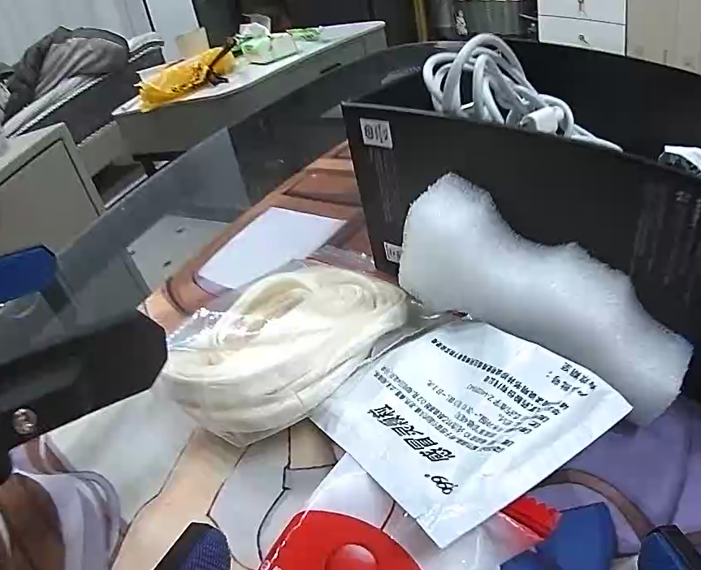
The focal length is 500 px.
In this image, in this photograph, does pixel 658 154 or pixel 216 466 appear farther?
pixel 658 154

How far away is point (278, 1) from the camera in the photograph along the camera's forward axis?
231.7 cm

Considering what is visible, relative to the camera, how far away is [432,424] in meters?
0.125

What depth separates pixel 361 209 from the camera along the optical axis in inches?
9.96

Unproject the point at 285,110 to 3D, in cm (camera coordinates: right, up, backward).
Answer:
(-6.8, 17.5, -47.5)

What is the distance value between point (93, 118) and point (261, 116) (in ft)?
4.775

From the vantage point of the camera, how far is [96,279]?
34.2 cm

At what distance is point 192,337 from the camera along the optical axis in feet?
0.500

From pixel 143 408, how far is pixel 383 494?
0.116 meters

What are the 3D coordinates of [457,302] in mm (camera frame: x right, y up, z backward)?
(32, -5, -146)

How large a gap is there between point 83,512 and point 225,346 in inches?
3.33

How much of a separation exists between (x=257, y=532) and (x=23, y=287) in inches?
5.33

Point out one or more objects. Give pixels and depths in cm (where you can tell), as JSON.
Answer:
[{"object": "white printed packet", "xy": [476, 414], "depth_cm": 12.1}, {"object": "bagged cream rope coil", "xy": [281, 341]}, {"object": "black box", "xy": [695, 252], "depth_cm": 10.4}, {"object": "coiled white cable", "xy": [492, 81]}]

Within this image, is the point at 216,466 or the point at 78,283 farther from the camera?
the point at 78,283

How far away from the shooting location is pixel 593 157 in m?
0.113

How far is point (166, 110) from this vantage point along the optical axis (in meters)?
1.087

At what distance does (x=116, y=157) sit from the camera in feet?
5.511

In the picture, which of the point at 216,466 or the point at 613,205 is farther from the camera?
the point at 216,466
